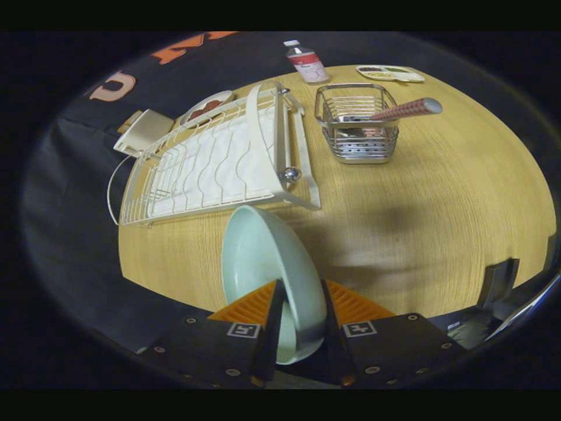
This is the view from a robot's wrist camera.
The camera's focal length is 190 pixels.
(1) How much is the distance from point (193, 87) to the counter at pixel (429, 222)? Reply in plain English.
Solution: approx 795 millimetres
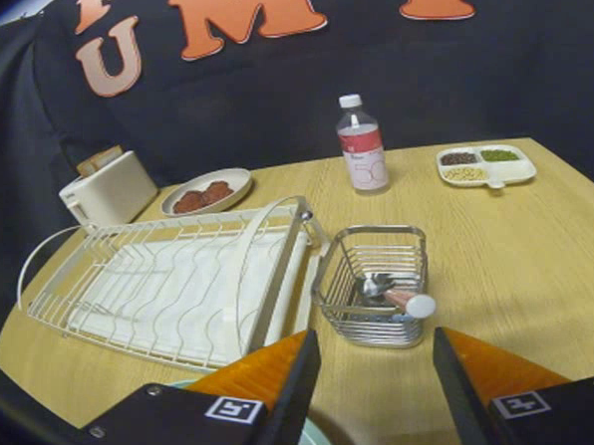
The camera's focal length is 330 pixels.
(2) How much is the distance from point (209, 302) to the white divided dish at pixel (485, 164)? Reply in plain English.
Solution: approx 457 millimetres
